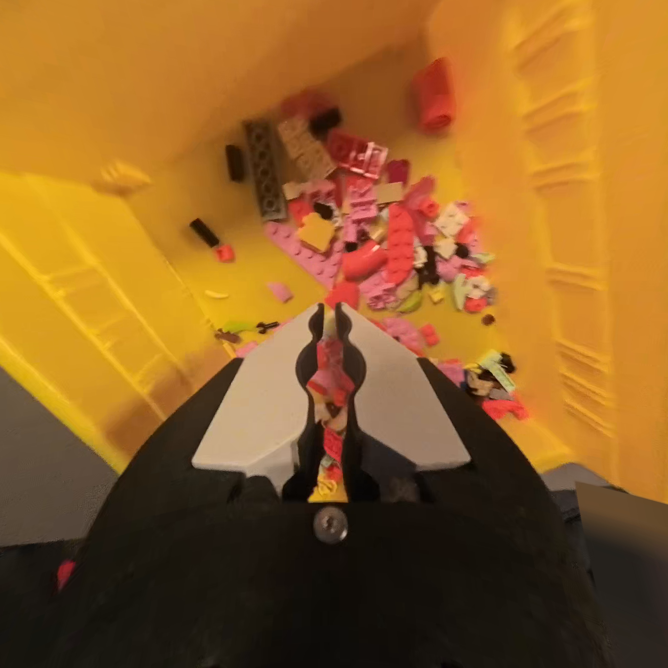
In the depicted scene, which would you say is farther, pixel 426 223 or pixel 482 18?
pixel 426 223

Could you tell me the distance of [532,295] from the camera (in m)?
0.162

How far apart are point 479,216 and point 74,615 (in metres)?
0.213

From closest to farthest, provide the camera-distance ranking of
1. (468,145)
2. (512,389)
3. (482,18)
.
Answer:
(482,18), (468,145), (512,389)

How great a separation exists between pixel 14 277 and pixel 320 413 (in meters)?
0.175

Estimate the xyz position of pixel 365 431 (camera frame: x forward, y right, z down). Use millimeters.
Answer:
(71, 8, 25)

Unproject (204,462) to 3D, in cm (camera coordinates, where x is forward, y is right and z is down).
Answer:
(6.4, -3.0, 2.9)

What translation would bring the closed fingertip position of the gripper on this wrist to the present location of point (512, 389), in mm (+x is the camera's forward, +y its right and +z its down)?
(71, 142, 59)

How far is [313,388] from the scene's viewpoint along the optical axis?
0.680ft

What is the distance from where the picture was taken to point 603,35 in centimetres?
8.5

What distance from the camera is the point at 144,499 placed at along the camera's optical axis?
57 mm

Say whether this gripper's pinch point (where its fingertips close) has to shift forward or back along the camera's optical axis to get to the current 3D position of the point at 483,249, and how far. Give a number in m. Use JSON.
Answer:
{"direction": "forward", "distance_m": 0.029}

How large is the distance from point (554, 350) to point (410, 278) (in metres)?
0.095

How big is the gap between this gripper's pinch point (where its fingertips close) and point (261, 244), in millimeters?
62

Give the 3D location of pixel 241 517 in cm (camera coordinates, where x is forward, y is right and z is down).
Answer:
(5.1, -1.7, 3.3)

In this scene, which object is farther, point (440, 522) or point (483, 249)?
point (483, 249)

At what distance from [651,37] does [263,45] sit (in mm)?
120

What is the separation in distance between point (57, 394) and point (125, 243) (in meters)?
0.086

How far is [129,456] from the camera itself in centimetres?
10.4

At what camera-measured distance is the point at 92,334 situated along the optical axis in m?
0.108

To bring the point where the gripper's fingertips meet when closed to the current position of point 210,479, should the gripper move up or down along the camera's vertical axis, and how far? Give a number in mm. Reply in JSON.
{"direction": "down", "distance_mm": 47}

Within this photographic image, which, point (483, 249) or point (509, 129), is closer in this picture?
point (509, 129)

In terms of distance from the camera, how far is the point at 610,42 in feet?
0.277

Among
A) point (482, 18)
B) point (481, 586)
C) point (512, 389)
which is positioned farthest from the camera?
point (512, 389)

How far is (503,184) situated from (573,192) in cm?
3.7

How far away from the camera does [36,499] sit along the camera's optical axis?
225mm

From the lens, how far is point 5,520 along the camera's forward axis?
0.230m
